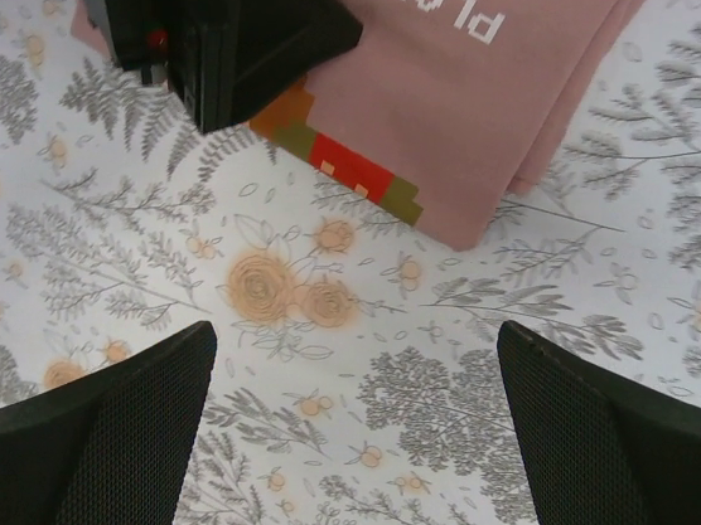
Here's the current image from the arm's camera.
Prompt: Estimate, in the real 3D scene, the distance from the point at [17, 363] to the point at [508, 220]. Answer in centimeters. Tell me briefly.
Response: About 34.7 centimeters, straight-line.

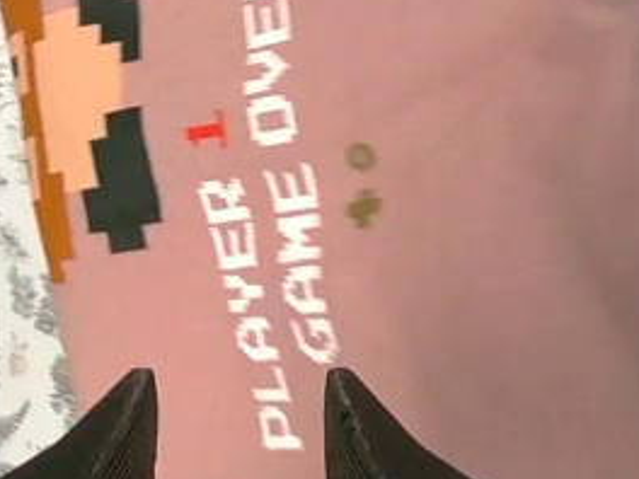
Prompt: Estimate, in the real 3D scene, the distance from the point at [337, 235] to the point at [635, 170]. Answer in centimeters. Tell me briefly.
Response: About 7.6 centimeters, straight-line.

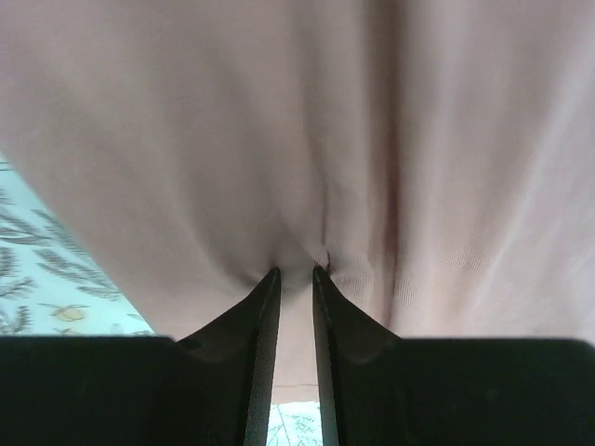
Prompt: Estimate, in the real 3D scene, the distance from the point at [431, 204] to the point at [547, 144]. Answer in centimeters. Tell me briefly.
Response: About 3.9 centimeters, straight-line.

